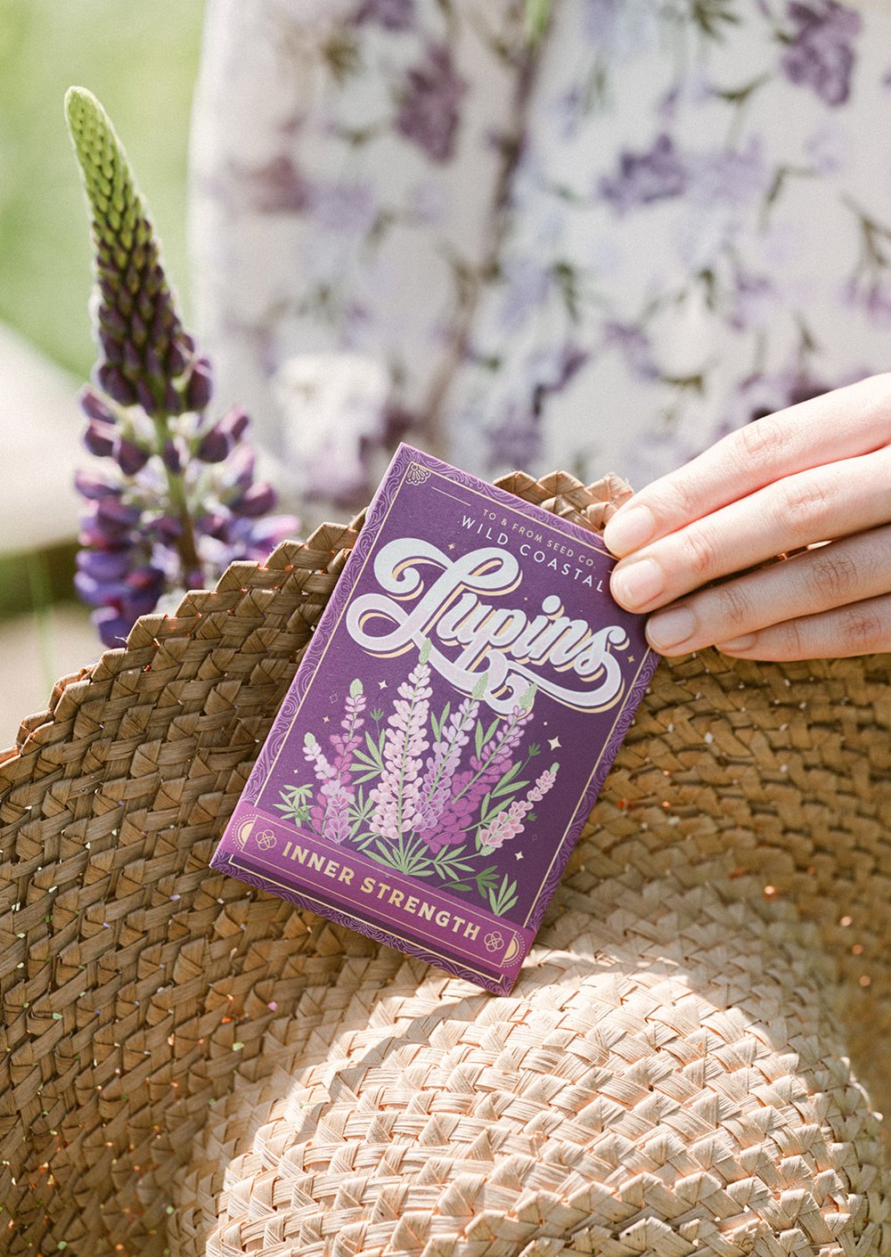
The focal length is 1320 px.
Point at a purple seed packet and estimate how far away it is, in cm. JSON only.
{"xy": [445, 724], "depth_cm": 30.8}
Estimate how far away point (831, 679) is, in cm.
33.3
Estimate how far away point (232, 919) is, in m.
0.320
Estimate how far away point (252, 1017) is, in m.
0.326
